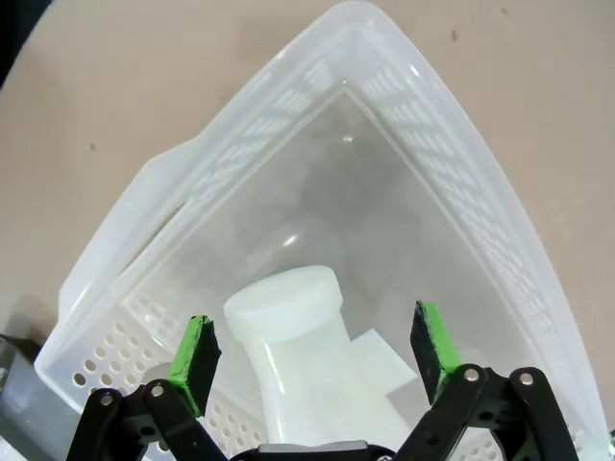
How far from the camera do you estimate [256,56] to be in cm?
14.5

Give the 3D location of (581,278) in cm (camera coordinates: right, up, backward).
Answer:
(18.1, -2.6, -17.9)

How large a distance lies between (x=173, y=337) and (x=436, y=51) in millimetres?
222

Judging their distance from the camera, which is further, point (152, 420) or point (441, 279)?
point (441, 279)

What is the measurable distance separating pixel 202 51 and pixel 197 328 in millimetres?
125

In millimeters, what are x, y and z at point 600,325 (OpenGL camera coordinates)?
(224, -66, -193)

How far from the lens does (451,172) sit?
147 millimetres

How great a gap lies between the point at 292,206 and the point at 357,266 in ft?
0.153

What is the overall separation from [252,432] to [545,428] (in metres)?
0.202

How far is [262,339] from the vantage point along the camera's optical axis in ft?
0.450

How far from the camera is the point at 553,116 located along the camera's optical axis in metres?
0.145

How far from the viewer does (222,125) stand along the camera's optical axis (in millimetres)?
93

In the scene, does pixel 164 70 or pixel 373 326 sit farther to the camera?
pixel 373 326

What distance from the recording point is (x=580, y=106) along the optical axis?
14.0cm

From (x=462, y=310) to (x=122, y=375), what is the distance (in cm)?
20.1

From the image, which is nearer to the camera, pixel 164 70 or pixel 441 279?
pixel 164 70

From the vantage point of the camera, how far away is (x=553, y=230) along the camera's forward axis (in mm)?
168

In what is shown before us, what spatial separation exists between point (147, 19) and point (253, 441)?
26.6 cm

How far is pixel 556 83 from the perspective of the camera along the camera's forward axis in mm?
138

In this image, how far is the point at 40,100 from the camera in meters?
0.152

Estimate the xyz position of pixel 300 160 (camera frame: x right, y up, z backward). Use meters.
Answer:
(-0.004, 0.037, -0.162)
